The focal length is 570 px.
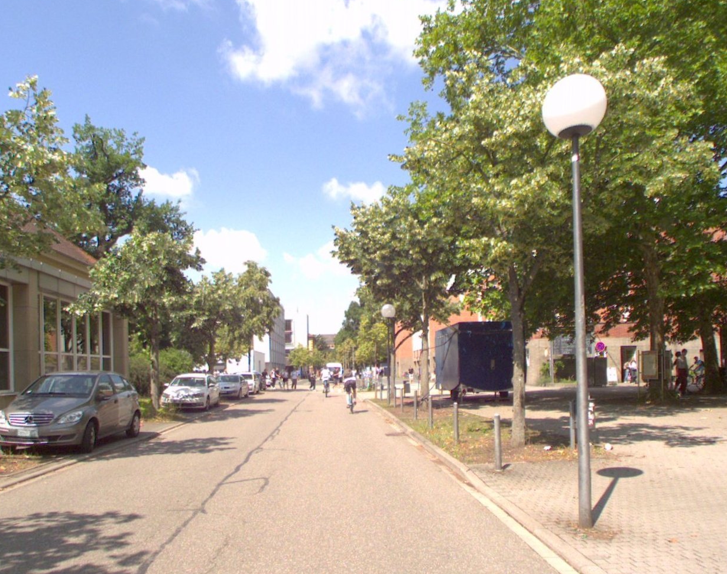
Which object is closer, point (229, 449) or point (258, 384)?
point (229, 449)

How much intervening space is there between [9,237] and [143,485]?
587 centimetres

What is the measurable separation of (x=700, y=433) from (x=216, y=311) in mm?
20518

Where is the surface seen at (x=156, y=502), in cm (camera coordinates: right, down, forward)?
(-239, 244, 620)

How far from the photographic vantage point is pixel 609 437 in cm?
1035

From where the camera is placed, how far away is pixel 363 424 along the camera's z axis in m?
15.9

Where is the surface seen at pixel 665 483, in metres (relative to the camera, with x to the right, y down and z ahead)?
(3.47, 2.25, 6.62)

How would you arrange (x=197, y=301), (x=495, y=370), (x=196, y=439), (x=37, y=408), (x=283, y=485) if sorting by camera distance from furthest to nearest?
(x=197, y=301) > (x=495, y=370) > (x=196, y=439) > (x=37, y=408) > (x=283, y=485)

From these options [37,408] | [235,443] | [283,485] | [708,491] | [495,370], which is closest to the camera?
[708,491]

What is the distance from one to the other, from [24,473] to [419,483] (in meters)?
5.97

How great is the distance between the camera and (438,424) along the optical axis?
13.9 metres

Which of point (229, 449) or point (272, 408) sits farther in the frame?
point (272, 408)

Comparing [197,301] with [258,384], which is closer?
[197,301]

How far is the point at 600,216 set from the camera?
967cm

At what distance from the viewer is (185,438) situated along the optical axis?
43.0 ft

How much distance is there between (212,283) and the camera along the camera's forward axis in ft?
88.3

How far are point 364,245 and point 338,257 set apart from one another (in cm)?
92

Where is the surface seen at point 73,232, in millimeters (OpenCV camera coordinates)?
(-5289, -963, 10290)

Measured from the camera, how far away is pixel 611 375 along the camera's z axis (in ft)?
124

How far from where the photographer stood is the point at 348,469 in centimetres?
839

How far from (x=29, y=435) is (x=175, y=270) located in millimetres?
9227

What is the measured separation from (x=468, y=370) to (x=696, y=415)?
28.0 feet

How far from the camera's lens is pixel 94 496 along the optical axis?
6623mm
